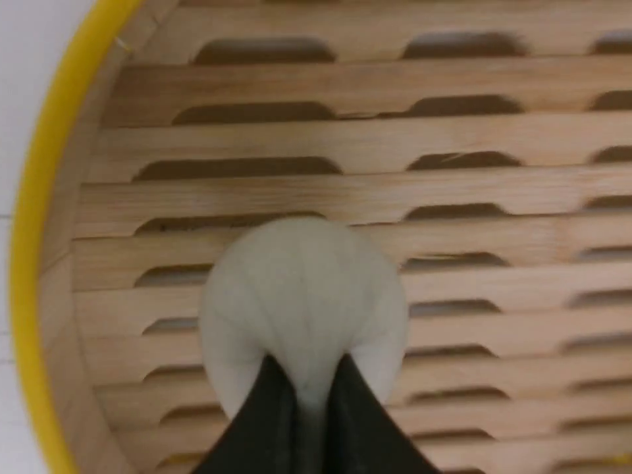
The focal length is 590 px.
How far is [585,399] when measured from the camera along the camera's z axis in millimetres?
189

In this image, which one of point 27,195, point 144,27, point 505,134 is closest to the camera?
point 27,195

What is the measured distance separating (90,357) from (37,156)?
6.6 centimetres

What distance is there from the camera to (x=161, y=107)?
148 millimetres

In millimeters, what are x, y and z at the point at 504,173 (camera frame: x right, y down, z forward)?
(52, -17, 168)

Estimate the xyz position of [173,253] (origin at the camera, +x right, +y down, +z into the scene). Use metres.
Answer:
(-0.038, 0.004, 0.156)

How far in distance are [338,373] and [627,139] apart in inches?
4.54

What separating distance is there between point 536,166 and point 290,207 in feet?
0.226

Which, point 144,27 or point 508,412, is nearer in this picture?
point 144,27

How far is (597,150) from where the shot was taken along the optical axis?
17.0 cm

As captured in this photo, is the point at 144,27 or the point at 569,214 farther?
the point at 569,214

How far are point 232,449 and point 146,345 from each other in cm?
8.8

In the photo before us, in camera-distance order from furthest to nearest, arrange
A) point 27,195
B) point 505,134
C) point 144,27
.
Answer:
1. point 505,134
2. point 144,27
3. point 27,195

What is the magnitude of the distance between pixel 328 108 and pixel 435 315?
6.6 centimetres

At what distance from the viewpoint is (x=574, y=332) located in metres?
0.181

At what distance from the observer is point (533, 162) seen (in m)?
0.168

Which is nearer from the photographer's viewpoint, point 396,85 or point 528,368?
point 396,85

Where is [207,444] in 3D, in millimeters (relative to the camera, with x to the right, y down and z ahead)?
(-31, 60, 170)

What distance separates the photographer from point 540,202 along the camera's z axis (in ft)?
0.561

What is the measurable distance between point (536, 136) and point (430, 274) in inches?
1.86

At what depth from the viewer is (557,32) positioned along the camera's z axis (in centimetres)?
16.1

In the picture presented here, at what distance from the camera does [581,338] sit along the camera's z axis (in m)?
0.182

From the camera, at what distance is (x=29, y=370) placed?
125mm
